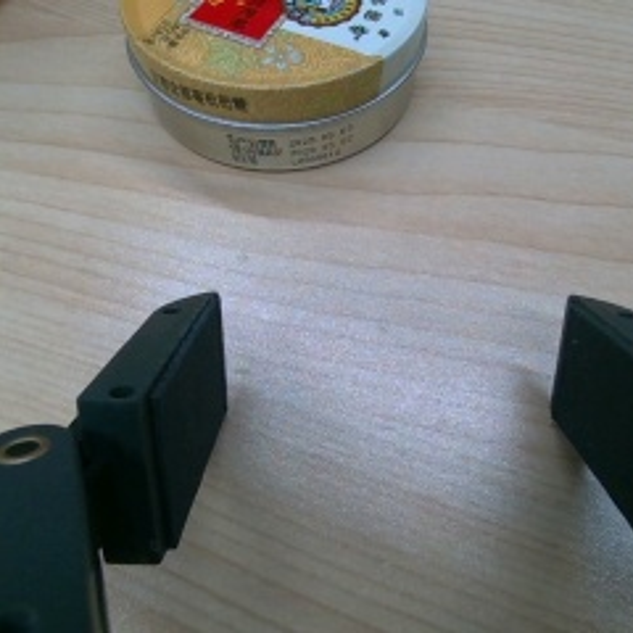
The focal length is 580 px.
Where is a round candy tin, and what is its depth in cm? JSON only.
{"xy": [278, 75], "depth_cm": 11.7}
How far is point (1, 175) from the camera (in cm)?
13.4
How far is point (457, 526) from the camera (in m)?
0.10
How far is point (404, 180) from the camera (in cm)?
13.4
